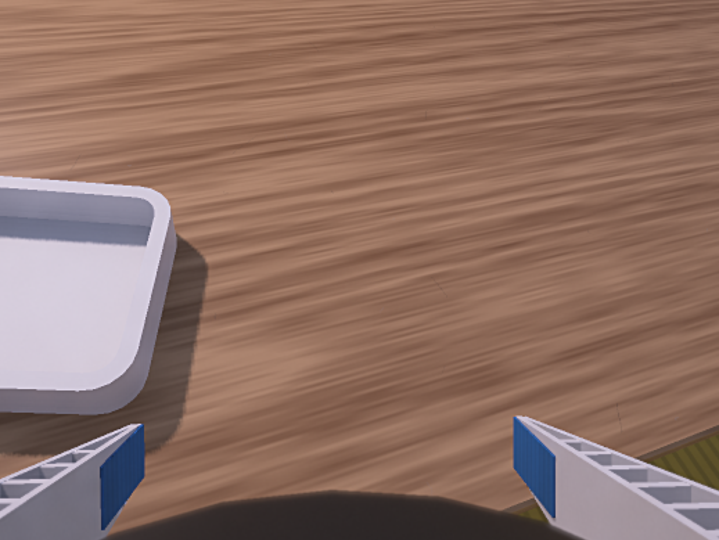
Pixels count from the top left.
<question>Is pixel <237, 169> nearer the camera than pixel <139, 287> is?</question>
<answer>nope</answer>
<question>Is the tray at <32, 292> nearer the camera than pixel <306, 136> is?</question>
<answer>yep</answer>
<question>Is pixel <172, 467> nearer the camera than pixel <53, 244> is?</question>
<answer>yep</answer>
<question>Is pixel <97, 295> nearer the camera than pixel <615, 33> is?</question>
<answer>yep</answer>
